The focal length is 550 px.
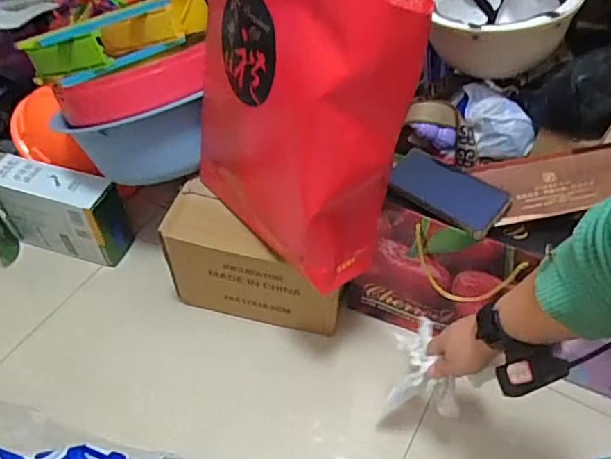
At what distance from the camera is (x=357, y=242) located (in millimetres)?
688

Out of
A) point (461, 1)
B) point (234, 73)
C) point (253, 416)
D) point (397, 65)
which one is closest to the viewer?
point (397, 65)

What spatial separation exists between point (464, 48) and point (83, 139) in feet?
1.791

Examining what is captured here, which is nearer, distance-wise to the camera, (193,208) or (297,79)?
(297,79)

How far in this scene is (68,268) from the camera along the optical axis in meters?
1.015

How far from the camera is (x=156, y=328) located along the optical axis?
906 millimetres

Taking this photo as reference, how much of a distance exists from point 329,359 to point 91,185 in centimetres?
47.1

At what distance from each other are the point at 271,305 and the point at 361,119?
0.401 meters

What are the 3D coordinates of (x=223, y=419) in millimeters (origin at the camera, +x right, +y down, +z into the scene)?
(-128, 303, 886)

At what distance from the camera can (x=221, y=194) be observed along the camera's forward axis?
81.6 centimetres

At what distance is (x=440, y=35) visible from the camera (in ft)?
2.363

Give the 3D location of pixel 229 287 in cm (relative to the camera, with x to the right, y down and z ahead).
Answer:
(-11.2, 8.7, 84.3)

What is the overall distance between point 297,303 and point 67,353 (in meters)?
0.361

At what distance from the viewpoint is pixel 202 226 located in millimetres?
790

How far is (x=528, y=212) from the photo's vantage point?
27.45 inches

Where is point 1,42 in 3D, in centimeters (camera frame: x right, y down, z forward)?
(-54.9, -34.0, 106.0)

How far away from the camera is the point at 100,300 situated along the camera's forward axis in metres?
0.896

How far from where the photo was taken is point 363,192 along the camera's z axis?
620 millimetres

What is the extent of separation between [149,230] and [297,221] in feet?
1.490

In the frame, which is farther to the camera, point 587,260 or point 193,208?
point 193,208

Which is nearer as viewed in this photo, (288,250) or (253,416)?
(288,250)

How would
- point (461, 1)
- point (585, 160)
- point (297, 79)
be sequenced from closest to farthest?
1. point (297, 79)
2. point (585, 160)
3. point (461, 1)

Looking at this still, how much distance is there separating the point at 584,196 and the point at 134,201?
2.361 feet
